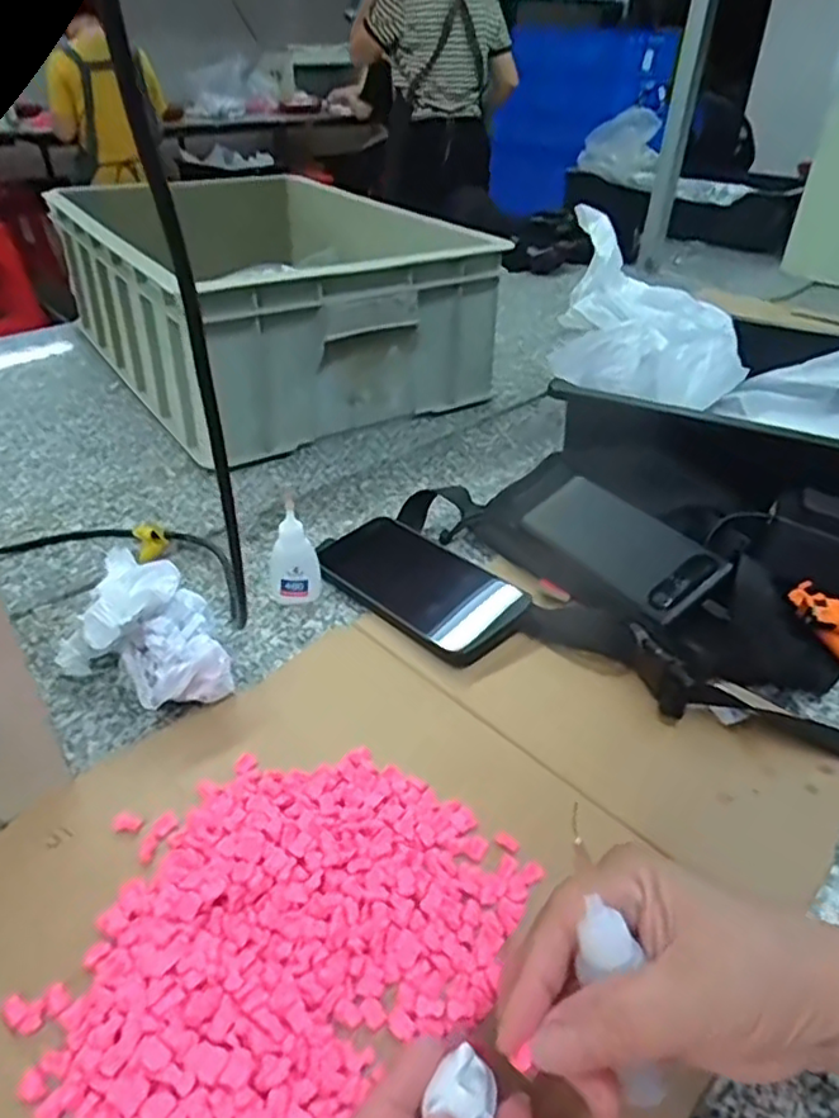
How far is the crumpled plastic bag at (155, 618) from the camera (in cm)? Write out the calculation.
Edges: (77, 619), (234, 688)
Physical span ≈ 10.2 cm
Apparent span = √((234 - 77)² + (688 - 619)²) = 171 px
Focal length ≈ 720 px
Distance from the camera = focal length · physical span / apparent span = 720 · 10.2 / 171 = 42.9 cm
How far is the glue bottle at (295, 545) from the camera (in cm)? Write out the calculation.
Edges: (289, 497), (294, 604)
Physical span ≈ 7.5 cm
Apparent span = √((294 - 289)² + (604 - 497)²) = 107 px
Distance from the camera = focal length · physical span / apparent span = 720 · 7.5 / 107 = 50.5 cm
